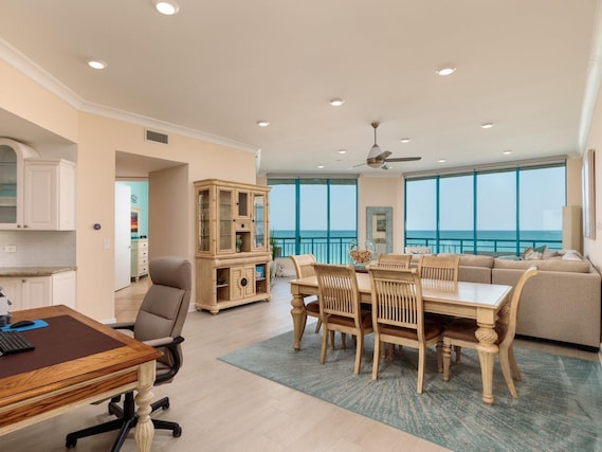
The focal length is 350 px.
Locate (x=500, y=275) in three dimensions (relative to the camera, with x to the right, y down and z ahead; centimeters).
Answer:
(230, 57, 412)

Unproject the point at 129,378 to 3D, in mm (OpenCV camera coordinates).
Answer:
(-751, 667, 1501)

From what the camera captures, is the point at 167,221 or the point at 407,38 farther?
the point at 167,221

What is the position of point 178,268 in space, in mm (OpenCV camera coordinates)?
(-807, 278, 2263)

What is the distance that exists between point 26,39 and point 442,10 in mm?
3087

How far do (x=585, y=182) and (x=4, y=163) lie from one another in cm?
686

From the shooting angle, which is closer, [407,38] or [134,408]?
[134,408]

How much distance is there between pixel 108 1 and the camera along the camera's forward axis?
2.22 metres

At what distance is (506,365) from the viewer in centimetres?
269

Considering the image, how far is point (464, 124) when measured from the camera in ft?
16.4

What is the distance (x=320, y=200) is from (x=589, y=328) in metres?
6.53

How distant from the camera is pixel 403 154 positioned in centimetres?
690

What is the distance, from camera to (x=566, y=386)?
2841 mm

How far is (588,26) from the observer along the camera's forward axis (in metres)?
2.61

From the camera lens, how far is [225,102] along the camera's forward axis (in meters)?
4.02

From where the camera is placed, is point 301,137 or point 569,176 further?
point 569,176

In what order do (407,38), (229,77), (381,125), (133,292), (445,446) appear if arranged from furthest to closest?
(133,292) → (381,125) → (229,77) → (407,38) → (445,446)

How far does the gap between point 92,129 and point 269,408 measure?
3.71 metres

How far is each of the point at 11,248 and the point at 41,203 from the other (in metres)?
0.77

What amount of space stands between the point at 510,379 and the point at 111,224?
4.42 meters

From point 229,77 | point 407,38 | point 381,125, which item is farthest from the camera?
point 381,125

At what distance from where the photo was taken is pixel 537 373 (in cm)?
311

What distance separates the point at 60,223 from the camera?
3.72 meters
